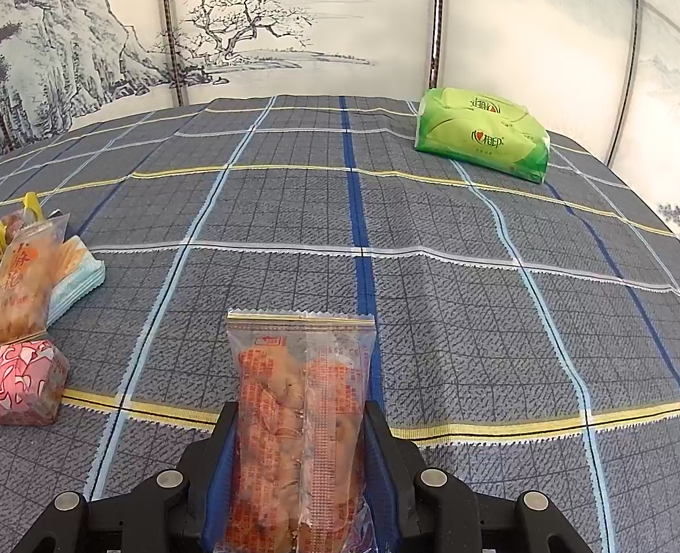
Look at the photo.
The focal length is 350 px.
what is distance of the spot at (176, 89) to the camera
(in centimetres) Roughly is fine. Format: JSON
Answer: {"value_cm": 59}
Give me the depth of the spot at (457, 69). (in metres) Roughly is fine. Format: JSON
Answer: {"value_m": 0.56}
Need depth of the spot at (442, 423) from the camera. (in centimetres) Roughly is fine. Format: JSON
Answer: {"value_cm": 12}
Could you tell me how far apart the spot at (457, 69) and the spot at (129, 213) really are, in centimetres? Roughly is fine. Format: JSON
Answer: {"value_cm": 61}
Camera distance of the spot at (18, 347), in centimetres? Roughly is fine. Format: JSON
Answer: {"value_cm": 11}
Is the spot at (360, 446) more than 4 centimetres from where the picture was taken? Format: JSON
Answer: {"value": true}
